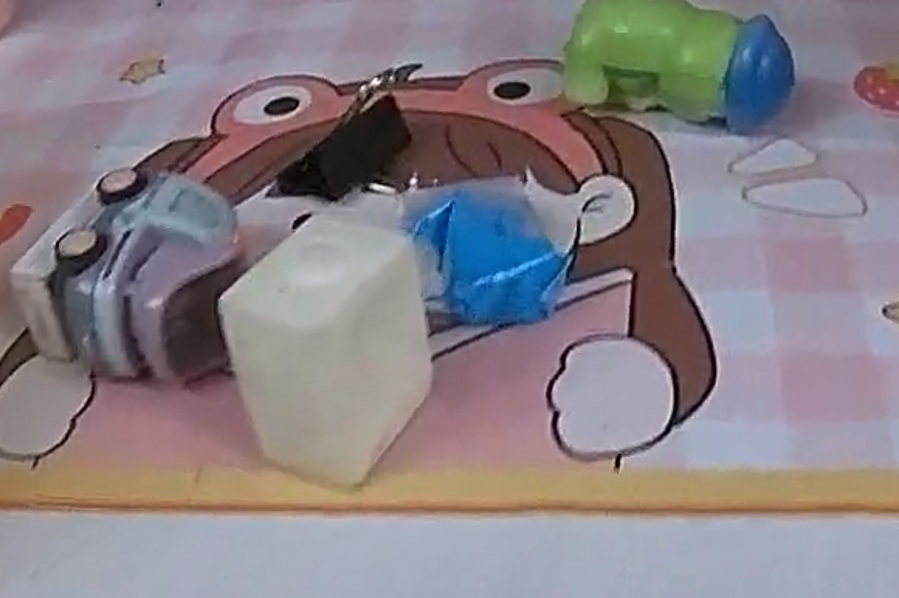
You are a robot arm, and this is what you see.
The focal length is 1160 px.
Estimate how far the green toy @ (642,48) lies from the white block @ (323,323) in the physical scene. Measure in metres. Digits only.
0.181
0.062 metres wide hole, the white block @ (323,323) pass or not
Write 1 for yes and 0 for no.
1
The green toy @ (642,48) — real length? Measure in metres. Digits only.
0.076
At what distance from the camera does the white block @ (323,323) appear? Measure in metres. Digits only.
0.243
